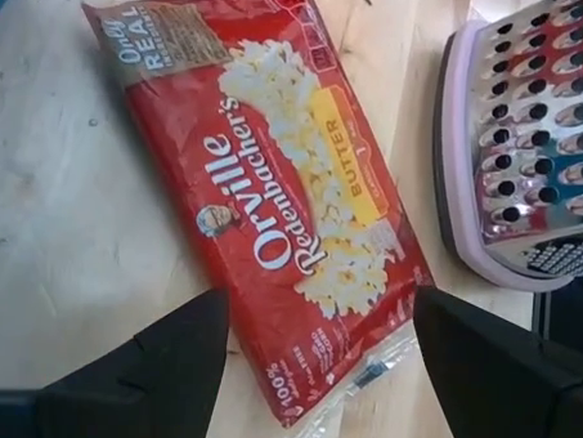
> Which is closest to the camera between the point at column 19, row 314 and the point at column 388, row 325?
The point at column 19, row 314, I think.
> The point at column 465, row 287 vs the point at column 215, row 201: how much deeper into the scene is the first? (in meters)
That's about 0.093 m.
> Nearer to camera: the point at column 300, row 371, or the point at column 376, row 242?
The point at column 300, row 371 is nearer.
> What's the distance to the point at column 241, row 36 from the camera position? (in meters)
Depth: 0.159 m.
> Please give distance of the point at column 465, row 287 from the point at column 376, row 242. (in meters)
Just about 0.085 m.
